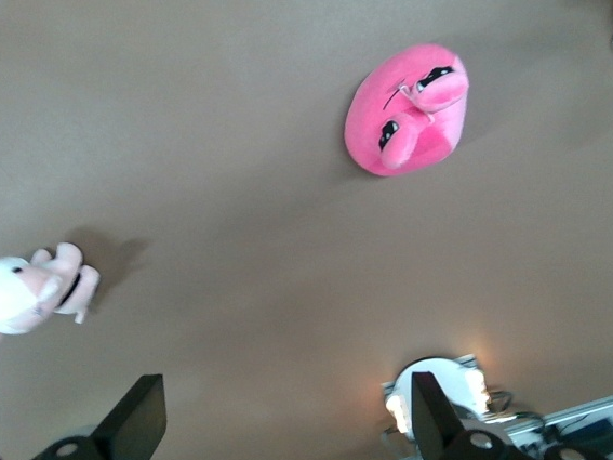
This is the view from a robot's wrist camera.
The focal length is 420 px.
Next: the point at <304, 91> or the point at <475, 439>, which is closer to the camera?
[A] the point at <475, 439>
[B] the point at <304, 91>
[A] the point at <475, 439>
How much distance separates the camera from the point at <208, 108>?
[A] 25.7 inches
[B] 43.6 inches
[A] 25.7 inches
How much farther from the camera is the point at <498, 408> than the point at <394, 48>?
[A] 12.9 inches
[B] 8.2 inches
[B] 8.2 inches
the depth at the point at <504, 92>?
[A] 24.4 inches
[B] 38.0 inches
[A] 24.4 inches
